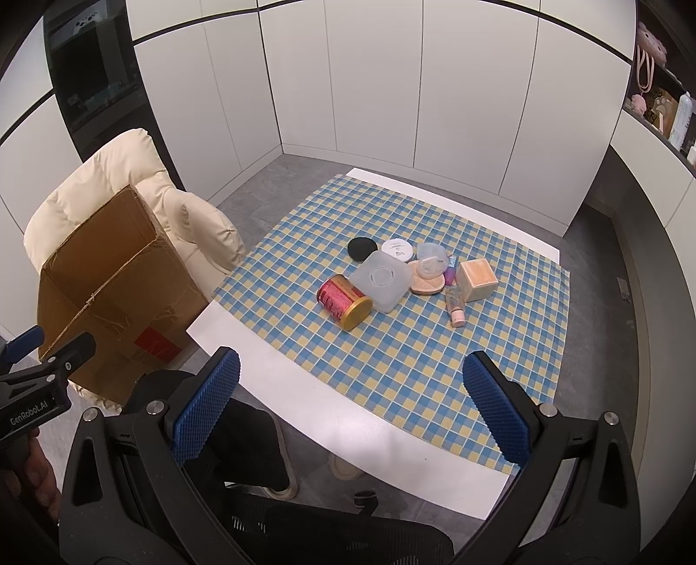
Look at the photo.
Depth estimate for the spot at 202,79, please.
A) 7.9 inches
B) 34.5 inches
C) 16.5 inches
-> B
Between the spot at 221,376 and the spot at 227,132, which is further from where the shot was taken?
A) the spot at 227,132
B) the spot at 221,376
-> A
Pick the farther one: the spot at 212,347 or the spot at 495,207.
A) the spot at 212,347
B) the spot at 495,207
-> B
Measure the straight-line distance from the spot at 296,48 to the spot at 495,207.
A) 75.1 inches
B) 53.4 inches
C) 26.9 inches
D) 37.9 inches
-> B
